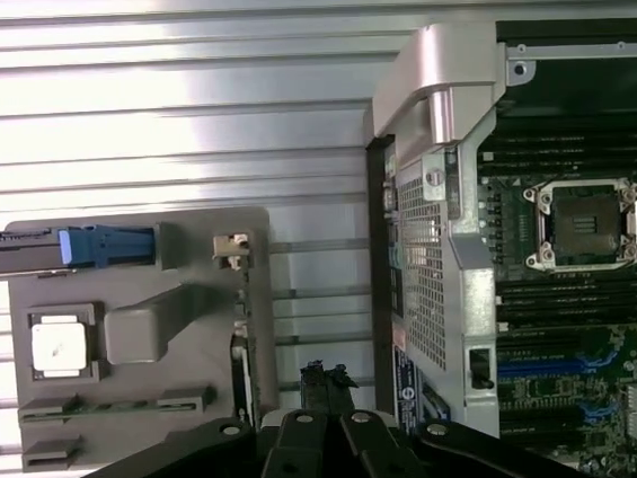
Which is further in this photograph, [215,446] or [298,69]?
[298,69]

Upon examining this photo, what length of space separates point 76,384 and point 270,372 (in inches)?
6.35

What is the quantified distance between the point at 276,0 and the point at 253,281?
0.237 meters

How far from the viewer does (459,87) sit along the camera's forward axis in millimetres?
217

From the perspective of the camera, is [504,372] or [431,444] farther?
[504,372]

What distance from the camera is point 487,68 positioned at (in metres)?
0.215

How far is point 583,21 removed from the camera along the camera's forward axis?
21.7cm

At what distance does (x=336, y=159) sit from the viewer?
381 mm

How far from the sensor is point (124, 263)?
0.934 feet

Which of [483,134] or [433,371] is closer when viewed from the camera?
[483,134]

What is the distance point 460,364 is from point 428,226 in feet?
0.264

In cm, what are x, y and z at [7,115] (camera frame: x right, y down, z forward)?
(-26.3, -10.4, 36.5)

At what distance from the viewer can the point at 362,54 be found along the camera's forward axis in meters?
0.379

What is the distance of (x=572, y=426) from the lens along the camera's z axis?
373 millimetres

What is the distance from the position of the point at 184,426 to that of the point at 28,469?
122 mm

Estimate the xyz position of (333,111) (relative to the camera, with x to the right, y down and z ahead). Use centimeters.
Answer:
(1.2, -10.9, 38.0)

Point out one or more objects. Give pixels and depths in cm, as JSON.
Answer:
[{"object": "gpu", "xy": [239, 369], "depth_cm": 29.4}]

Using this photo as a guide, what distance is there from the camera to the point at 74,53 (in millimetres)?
367
